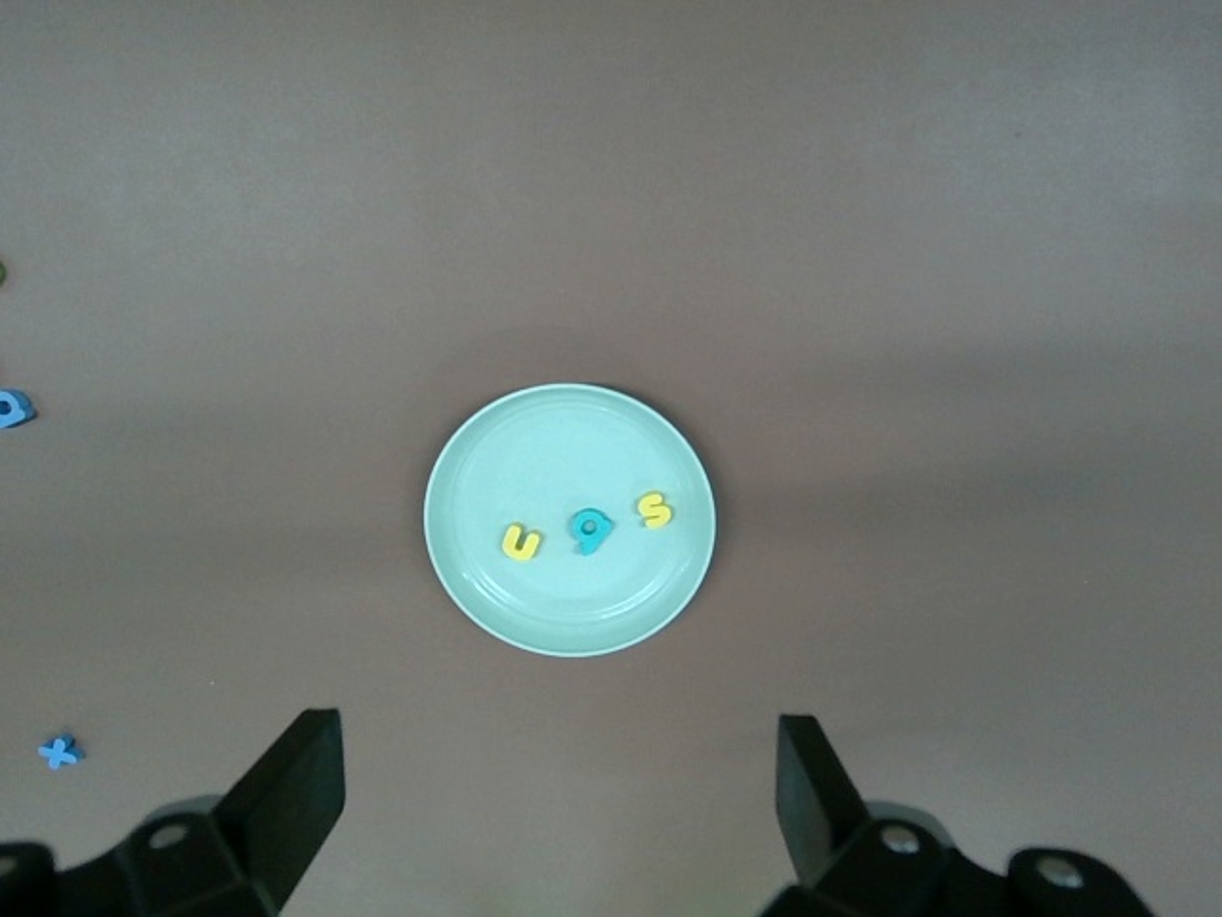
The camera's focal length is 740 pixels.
How about the blue plate at 569,520, does it exceed 40 cm across? Reply YES or NO.
=> NO
